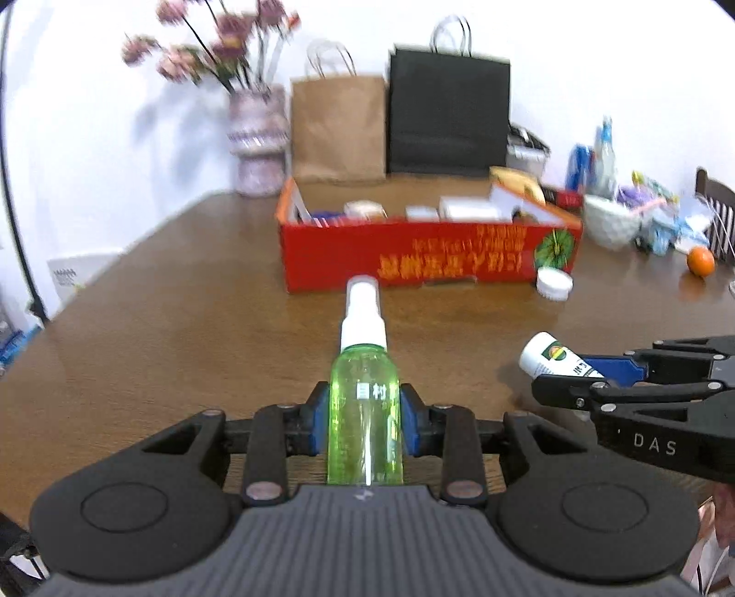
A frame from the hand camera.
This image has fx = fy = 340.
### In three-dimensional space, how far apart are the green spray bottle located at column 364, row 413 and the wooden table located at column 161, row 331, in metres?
Around 0.23 m.

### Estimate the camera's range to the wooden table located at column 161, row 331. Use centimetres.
I'd estimate 26 cm.

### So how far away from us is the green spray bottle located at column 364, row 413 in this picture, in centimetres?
Estimated at 12 cm.

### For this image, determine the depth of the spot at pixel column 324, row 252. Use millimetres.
295 mm from the camera.

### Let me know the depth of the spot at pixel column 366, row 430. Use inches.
Roughly 5 in.

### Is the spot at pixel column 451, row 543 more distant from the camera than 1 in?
yes

